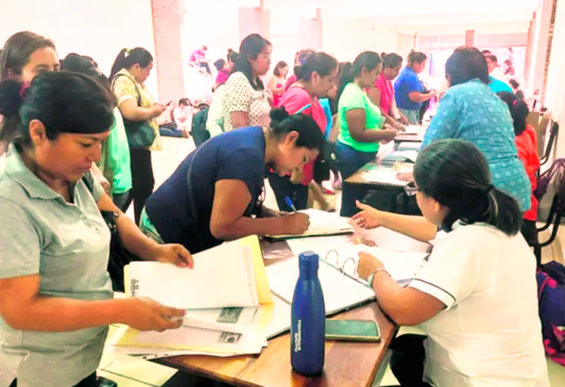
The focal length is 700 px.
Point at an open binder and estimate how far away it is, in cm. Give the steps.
Location: (343, 276)
Opposite edges: (270, 286), (424, 261)
Size in pixels = √((424 - 270)² + (286 - 261)²) = 156 px
Real size ≈ 46.8 cm
Distance = focal length × real size / size in pixels = 700 × 46.8 / 156 = 210.0 cm
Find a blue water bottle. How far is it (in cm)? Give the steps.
Location: (307, 318)
Opposite edges: (307, 375), (308, 251)
Size in pixels = √((308 - 307)² + (375 - 251)²) = 124 px
Real size ≈ 28.4 cm
Distance = focal length × real size / size in pixels = 700 × 28.4 / 124 = 160.3 cm
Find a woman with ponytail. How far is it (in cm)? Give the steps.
Location: (232, 185)
Opposite edges: (150, 236), (318, 129)
Size in pixels = √((318 - 150)² + (236 - 129)²) = 199 px
Real size ≈ 65.8 cm
Distance = focal length × real size / size in pixels = 700 × 65.8 / 199 = 231.5 cm
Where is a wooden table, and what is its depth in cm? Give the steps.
Location: (279, 359)
Opposite edges: (160, 363), (388, 345)
Size in pixels = √((388 - 160)² + (363 - 345)²) = 229 px
Real size ≈ 55.6 cm
Distance = focal length × real size / size in pixels = 700 × 55.6 / 229 = 170.0 cm
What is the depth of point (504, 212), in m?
1.862
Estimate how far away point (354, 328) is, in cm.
183.4
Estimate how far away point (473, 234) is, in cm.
183.5
